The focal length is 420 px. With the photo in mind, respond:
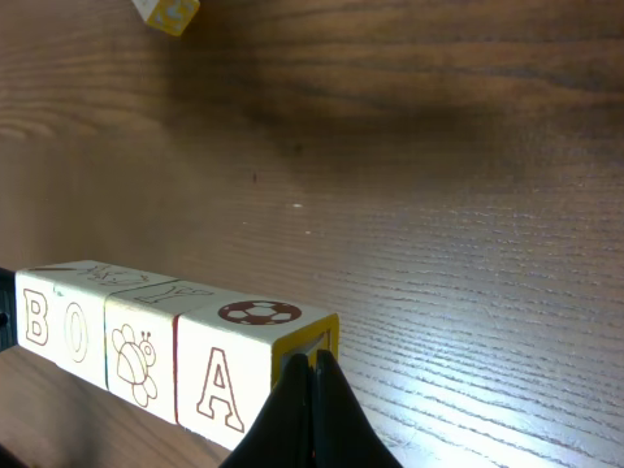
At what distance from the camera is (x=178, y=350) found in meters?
0.107

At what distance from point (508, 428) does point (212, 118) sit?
0.251m

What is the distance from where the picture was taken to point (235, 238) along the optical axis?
284mm

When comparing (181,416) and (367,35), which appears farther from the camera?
(367,35)

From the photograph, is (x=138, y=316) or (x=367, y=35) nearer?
(x=138, y=316)

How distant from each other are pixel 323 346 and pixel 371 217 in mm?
127

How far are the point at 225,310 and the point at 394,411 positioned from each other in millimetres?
154

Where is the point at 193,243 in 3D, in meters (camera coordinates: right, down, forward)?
(-0.087, 0.007, 0.306)

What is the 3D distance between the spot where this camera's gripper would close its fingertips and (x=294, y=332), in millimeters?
13

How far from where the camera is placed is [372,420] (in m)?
0.237

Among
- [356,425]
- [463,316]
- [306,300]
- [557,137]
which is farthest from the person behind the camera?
[306,300]

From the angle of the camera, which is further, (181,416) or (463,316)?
(463,316)

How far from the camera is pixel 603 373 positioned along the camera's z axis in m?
0.178

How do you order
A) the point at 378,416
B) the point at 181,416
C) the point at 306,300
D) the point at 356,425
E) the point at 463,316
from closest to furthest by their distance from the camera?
the point at 356,425 < the point at 181,416 < the point at 463,316 < the point at 378,416 < the point at 306,300

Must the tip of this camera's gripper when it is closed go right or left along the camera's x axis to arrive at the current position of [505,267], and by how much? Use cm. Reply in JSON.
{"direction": "right", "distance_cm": 9.1}

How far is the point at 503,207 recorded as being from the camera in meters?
0.195

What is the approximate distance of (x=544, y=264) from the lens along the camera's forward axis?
0.615 ft

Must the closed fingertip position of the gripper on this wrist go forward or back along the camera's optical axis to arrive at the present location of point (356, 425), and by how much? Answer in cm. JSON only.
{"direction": "back", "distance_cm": 3.0}

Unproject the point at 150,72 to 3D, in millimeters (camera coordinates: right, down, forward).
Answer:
(-125, -125, 321)

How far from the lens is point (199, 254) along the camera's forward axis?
0.994 feet

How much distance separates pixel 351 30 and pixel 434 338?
170 millimetres

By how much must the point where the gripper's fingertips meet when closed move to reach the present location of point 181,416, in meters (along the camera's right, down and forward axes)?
(-0.032, 0.013, 0.014)

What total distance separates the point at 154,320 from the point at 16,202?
44.8 cm

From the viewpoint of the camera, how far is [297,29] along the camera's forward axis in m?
0.248

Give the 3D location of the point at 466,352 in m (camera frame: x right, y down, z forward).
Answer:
(0.075, 0.058, 0.208)

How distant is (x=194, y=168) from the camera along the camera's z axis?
11.86 inches

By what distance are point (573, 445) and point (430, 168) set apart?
0.139 m
